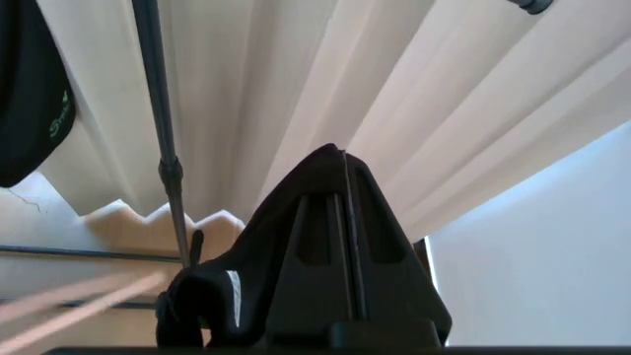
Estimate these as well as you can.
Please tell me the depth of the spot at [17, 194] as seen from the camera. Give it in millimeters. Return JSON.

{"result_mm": 1137}

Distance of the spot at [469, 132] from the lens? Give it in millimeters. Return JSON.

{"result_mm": 793}

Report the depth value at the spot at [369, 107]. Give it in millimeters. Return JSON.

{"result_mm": 692}

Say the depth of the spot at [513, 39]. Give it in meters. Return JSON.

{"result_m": 0.563}

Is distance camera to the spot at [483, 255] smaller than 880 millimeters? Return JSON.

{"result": false}

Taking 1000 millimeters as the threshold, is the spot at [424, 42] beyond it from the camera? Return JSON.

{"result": false}

